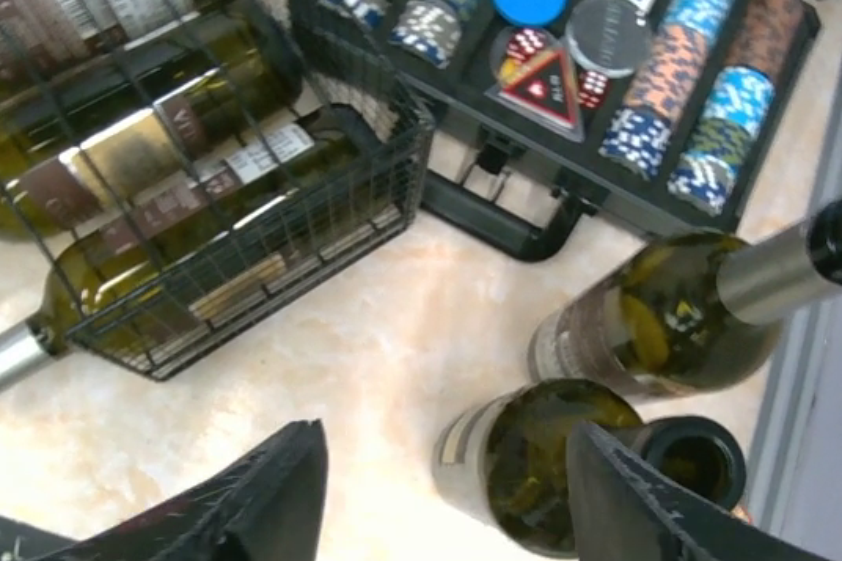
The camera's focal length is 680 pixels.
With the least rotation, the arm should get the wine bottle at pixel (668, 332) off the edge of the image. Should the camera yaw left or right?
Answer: left
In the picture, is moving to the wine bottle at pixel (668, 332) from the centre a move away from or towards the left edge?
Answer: away from
